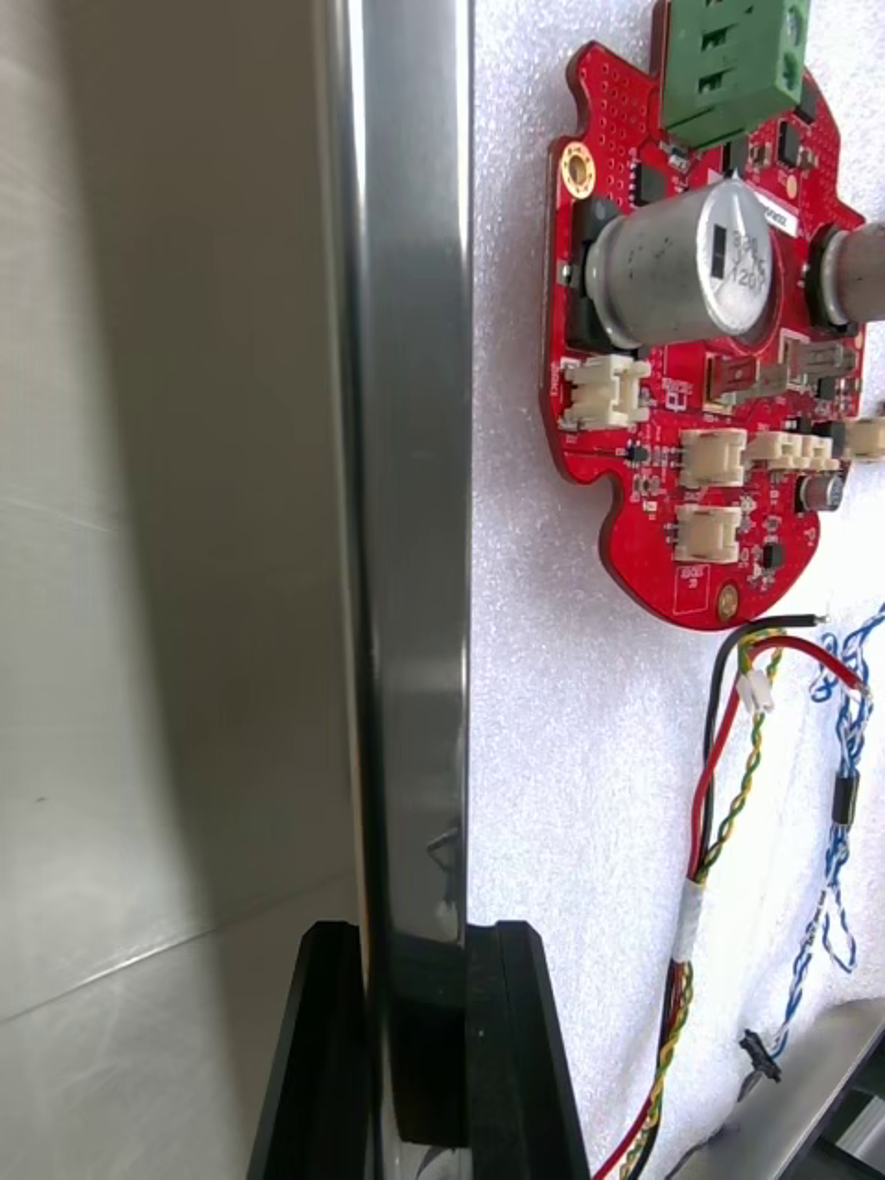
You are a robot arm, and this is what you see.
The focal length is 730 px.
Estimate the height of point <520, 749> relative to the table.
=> 0.0 cm
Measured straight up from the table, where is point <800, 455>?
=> 1.8 cm
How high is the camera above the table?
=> 8.9 cm
